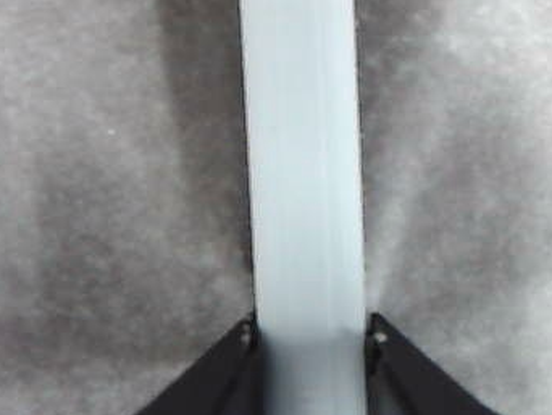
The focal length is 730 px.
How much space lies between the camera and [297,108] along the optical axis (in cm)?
11.4

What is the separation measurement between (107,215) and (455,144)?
6.7 centimetres

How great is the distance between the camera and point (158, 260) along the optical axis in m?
0.137

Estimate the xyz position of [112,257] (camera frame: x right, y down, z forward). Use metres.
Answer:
(-0.030, 0.009, 0.137)

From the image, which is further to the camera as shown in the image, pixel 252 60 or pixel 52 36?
pixel 52 36

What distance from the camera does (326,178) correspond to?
0.115 m

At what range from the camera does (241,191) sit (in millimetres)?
137

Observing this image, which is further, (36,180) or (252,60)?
(36,180)

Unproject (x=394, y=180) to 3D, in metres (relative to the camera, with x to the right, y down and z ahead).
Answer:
(0.022, -0.005, 0.137)

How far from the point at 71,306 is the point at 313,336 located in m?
0.048

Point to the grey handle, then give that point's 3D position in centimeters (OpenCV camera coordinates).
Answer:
(302,126), at (0.4, -1.3, 11.4)

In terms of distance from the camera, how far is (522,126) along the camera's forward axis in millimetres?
137

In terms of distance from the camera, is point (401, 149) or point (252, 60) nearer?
point (252, 60)

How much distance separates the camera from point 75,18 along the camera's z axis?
13.7cm

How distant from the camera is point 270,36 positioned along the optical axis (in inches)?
4.49

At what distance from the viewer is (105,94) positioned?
0.137 m

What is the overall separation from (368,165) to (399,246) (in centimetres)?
1.6

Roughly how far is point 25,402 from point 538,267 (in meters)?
0.098
